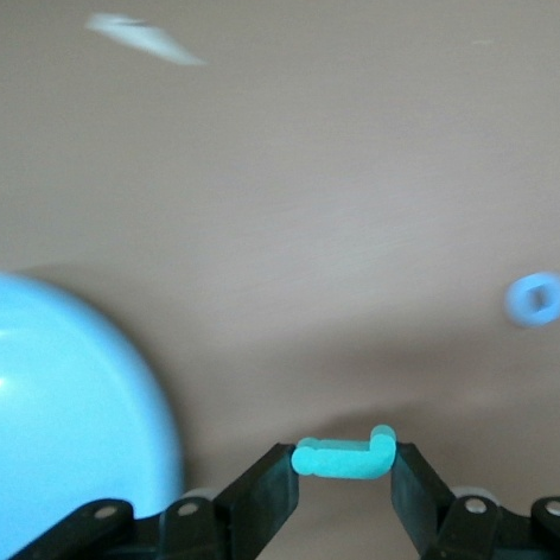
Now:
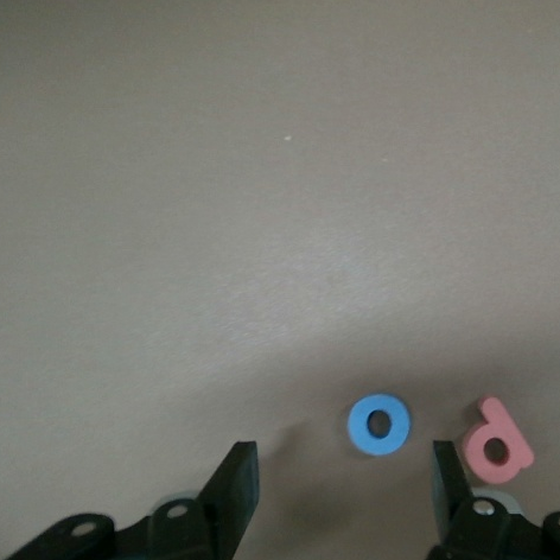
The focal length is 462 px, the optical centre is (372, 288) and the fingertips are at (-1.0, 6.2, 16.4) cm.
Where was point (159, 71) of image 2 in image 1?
out of view
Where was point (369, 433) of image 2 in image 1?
[528, 306]
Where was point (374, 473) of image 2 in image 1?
[527, 342]
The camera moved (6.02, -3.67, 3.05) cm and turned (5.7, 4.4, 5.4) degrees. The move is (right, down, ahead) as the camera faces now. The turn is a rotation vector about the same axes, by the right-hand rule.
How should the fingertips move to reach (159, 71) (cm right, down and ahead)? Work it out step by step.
In image 1: out of view, so can't triangulate
Estimated depth ≈ 20.7 cm
Right of the camera ≈ -9.7 cm
Down from the camera ≈ -9.9 cm
Offset = (right, down, depth) - fingertips = (-9.7, -9.9, 20.7) - (-1.0, 6.2, 16.4) = (-8.7, -16.1, 4.3) cm
Between the fingers? no
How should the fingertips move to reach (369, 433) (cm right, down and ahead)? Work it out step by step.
In image 1: (528, 306)
Lens distortion: small
Without the rotation = (528, 306) rotated by (-5.7, -4.4, -5.4) degrees = (494, 338)
Parallax in x = 494 - 369 = 125 px
Pixels from centre = 494 - 372 = 122 px
Depth = (focal length · move right - pixels from centre · move ahead) / parallax = (462 · 6.02 - 122 · 3.05) / 125 = (2781.24 - 372.1) / 125 = 2409.14 / 125 = 19.3 cm
Right of the camera = (x - centre x) · depth / focal length = (369 - 372) · 19.3 / 462 = -0.1 cm
Down from the camera = (y - centre y) · depth / focal length = (433 - 288) · 19.3 / 462 = 6.1 cm
Offset = (right, down, depth) - fingertips = (-0.1, 6.1, 19.3) - (-1.0, 6.2, 16.4) = (0.9, -0.1, 2.9) cm
Between the fingers? no
